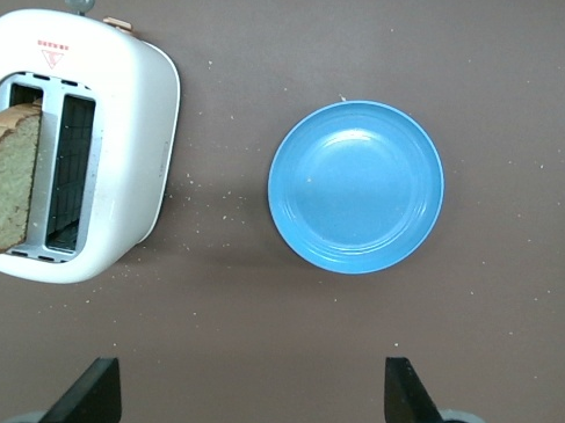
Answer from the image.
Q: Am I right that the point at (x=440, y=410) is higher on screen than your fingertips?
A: no
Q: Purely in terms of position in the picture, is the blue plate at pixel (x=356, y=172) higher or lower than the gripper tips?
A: higher
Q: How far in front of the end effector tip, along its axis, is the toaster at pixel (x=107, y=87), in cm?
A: 19.6
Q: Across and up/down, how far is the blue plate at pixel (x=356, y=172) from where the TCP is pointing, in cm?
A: right: 9.6; up: 6.0
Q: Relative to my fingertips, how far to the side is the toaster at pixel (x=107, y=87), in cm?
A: left: 12.6
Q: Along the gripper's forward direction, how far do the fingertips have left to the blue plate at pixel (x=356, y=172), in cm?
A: 36.4
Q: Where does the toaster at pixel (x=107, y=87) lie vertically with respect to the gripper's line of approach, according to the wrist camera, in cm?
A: up: 13.1
